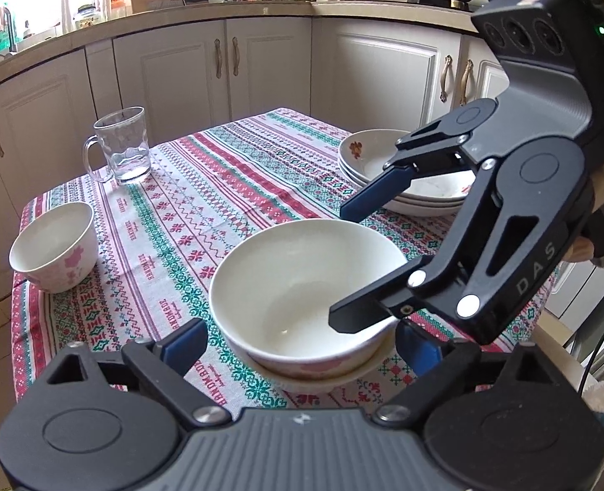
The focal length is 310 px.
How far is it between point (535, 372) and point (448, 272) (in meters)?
0.046

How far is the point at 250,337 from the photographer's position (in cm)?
16.4

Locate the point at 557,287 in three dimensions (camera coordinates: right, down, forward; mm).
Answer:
(776, 125, 709)

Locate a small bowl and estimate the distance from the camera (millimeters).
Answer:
(55, 247), 270 millimeters

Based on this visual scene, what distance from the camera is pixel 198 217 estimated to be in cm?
34.1

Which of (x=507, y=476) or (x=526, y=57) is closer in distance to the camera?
(x=507, y=476)

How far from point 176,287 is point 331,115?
1.118 metres

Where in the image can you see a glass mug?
(122, 146)

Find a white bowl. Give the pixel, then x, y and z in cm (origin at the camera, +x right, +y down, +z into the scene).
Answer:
(305, 289), at (0.2, 2.9, 20.9)

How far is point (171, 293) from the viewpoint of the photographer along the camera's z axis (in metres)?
0.256

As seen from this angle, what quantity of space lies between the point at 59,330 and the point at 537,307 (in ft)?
1.474

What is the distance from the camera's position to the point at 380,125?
3.352 ft

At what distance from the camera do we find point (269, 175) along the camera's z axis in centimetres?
41.2

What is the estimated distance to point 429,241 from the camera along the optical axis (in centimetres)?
30.7

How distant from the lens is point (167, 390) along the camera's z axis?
0.067 metres

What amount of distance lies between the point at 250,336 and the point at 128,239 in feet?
0.741

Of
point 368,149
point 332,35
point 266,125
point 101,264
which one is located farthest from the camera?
point 332,35

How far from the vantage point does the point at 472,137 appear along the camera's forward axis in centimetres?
14.2

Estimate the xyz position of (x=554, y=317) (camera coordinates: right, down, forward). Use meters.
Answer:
(0.824, 0.231, 0.754)

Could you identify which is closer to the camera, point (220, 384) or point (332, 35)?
point (220, 384)
